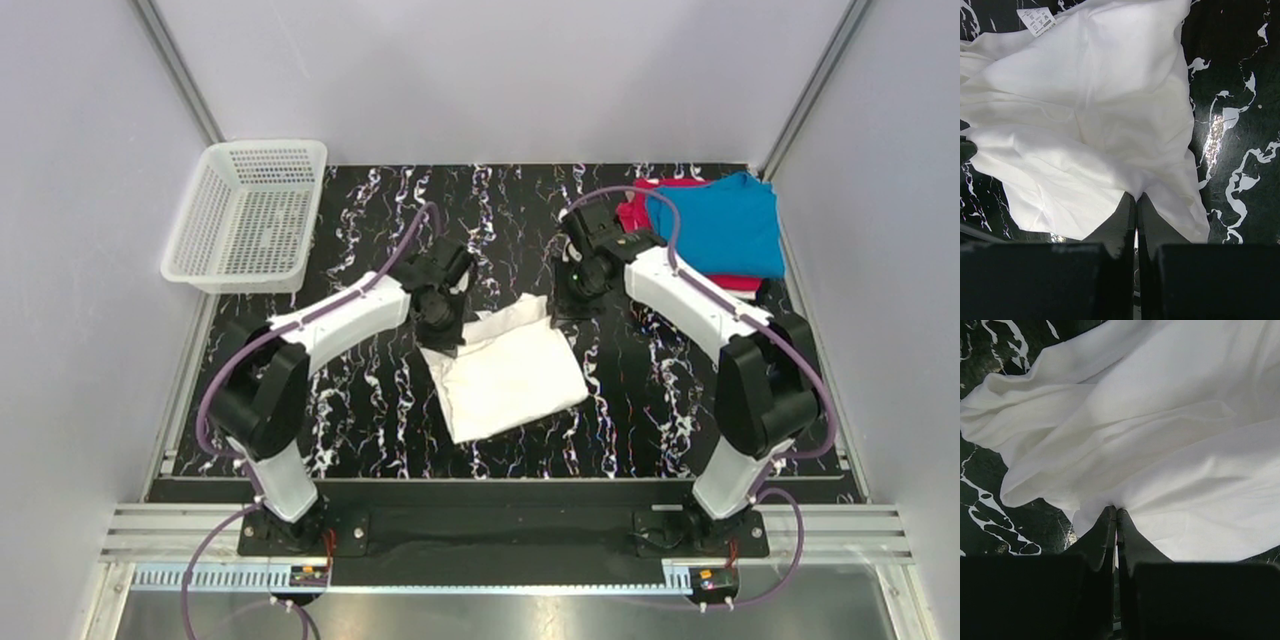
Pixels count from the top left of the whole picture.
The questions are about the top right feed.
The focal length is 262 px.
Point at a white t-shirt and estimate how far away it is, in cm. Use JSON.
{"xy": [1083, 113], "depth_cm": 22.4}
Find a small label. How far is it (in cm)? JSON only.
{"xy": [1038, 20], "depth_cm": 21.2}
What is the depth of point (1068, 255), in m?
0.033
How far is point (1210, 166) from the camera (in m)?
0.233
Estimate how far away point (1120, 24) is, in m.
0.182
